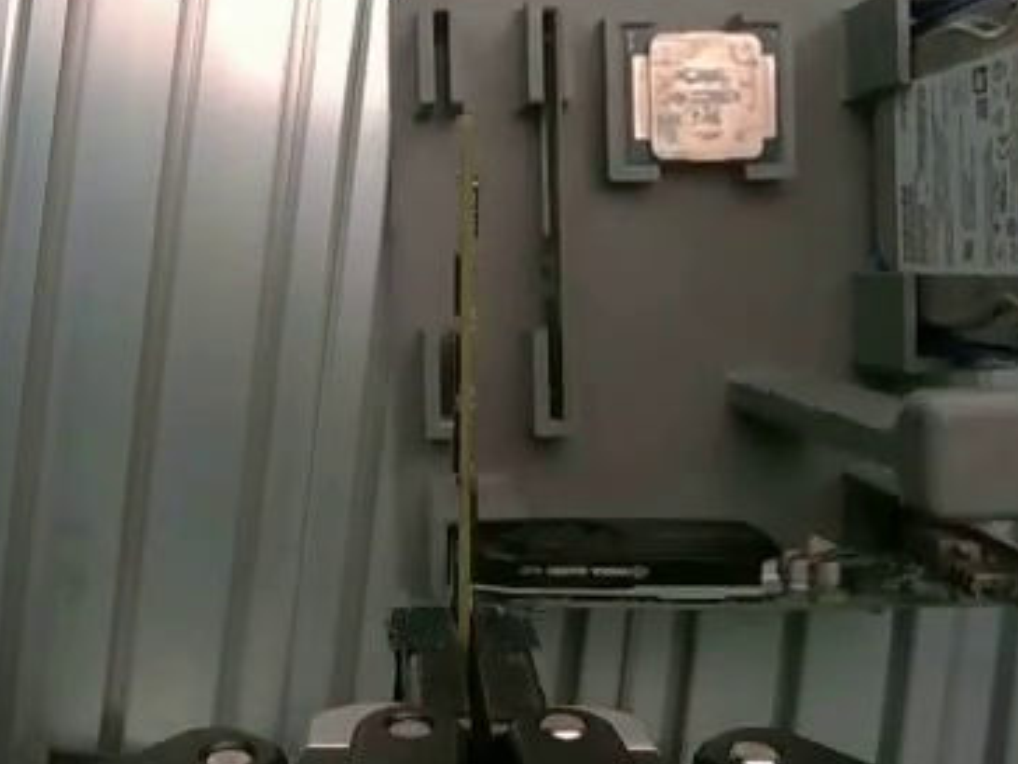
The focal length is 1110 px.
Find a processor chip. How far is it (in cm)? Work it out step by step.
Location: (711, 79)
Edge pixels: (711, 32), (711, 160)
Size in the image = 160 − 32 = 128 px
Physical size ≈ 4.3 cm
Depth = focal length × physical size / size in the image = 1110 × 4.3 / 128 = 37.3 cm
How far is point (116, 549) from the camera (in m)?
0.382
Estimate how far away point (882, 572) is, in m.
0.321
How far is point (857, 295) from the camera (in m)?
0.378
